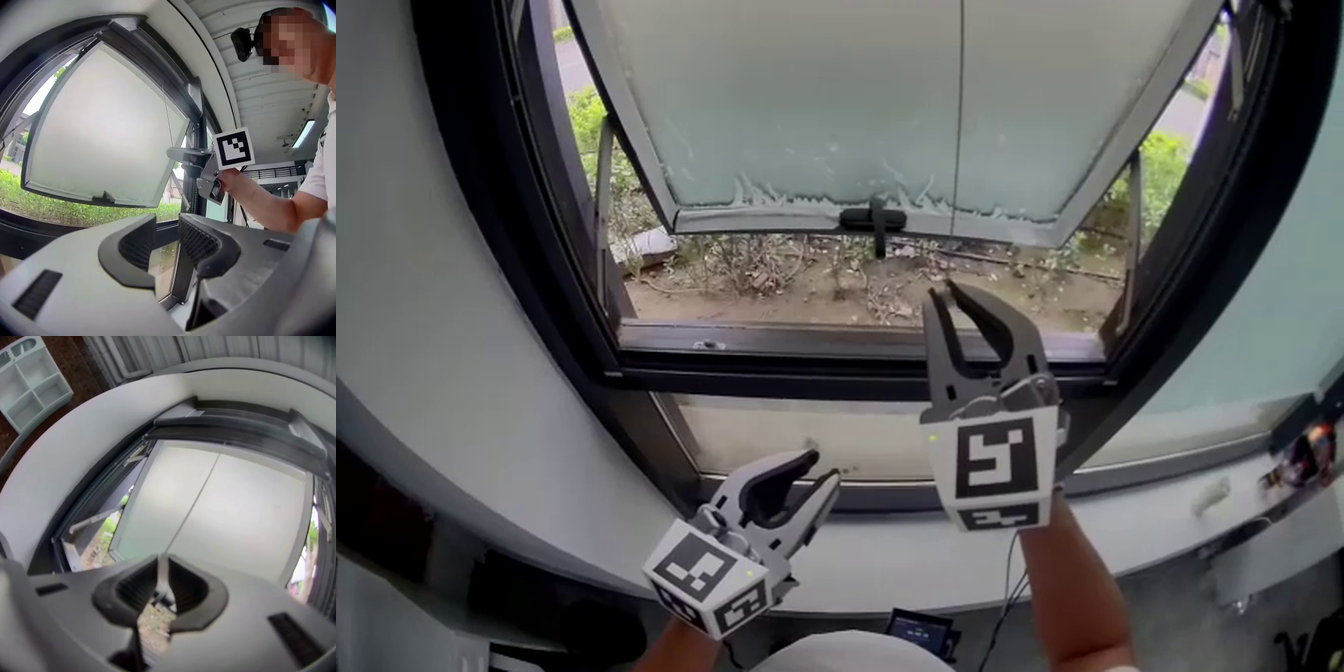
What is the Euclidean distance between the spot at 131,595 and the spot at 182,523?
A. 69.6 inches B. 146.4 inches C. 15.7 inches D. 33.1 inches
C
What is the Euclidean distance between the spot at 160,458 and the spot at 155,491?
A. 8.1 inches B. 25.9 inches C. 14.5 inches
A
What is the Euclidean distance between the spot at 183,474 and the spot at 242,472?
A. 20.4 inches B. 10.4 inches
B
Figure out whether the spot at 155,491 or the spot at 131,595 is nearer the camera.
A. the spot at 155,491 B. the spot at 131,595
B
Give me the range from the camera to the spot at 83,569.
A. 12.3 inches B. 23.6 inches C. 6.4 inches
A
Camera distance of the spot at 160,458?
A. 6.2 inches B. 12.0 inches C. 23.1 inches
C
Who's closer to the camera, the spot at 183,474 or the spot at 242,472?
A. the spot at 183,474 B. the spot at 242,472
B
